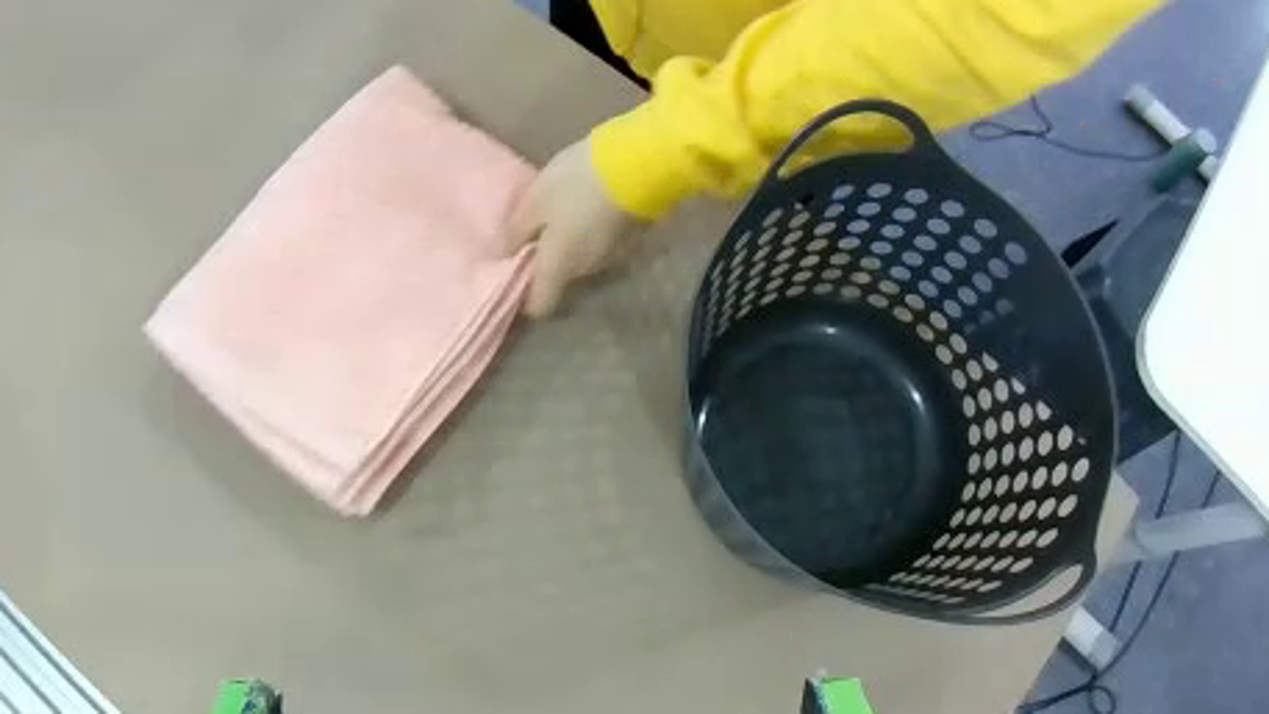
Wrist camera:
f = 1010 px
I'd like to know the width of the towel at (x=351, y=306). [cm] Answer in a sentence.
For the towel at (x=351, y=306), the width is 26.0cm.
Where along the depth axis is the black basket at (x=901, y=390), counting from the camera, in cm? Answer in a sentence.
The distance between the lens and the black basket at (x=901, y=390) is 68.5cm.
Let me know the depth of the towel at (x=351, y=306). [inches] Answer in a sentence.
The range from the camera to the towel at (x=351, y=306) is 25.3in.
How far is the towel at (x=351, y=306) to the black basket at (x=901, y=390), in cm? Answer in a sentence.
From the towel at (x=351, y=306) to the black basket at (x=901, y=390) it is 38.9cm.
